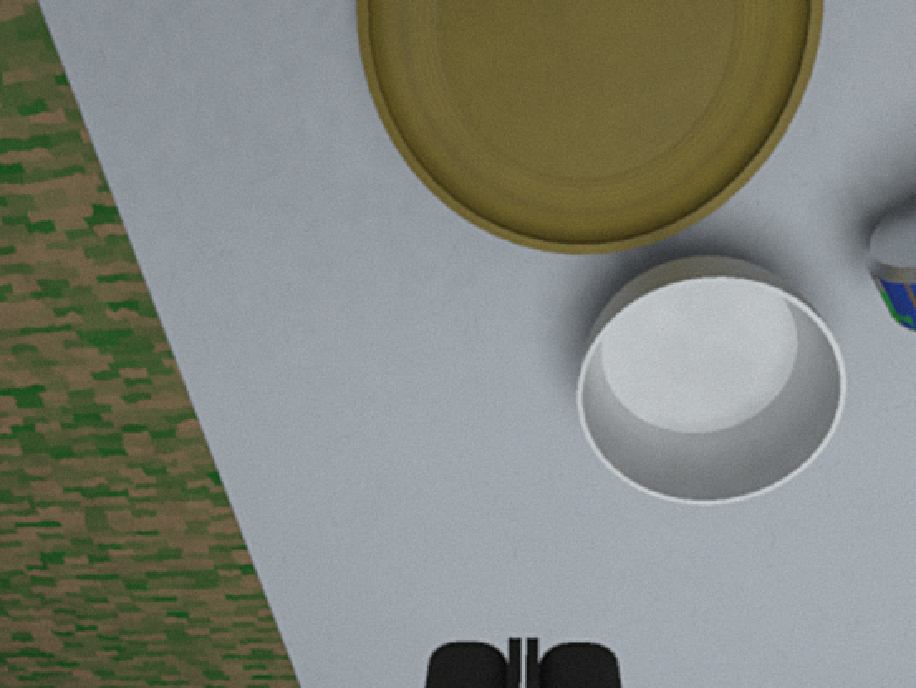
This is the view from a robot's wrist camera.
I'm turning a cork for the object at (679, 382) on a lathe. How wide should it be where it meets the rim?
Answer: Around 115 mm
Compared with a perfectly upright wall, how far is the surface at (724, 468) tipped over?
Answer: Around 7 deg
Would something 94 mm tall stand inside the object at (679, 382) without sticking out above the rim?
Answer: No
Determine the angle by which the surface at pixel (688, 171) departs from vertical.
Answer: Around 75 deg
